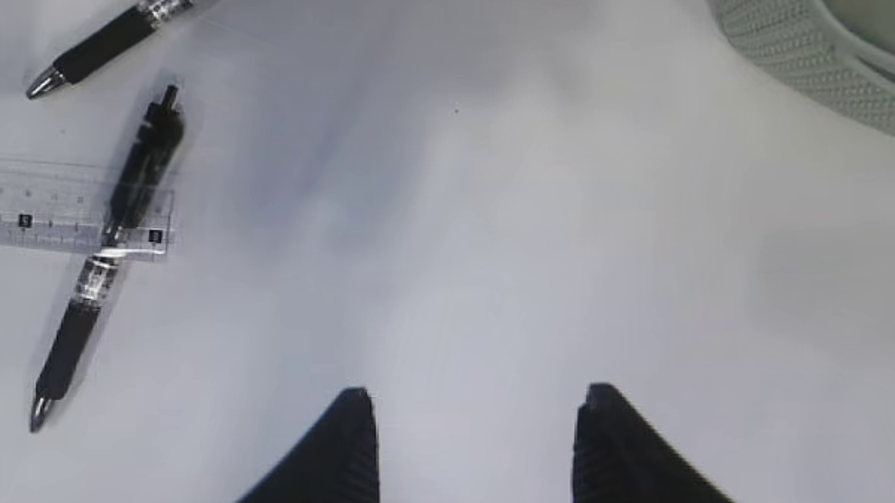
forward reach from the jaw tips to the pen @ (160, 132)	18.7 cm
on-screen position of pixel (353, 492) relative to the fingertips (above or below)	Below
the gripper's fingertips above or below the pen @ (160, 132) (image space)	Below
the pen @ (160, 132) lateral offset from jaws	Left 11.9 cm
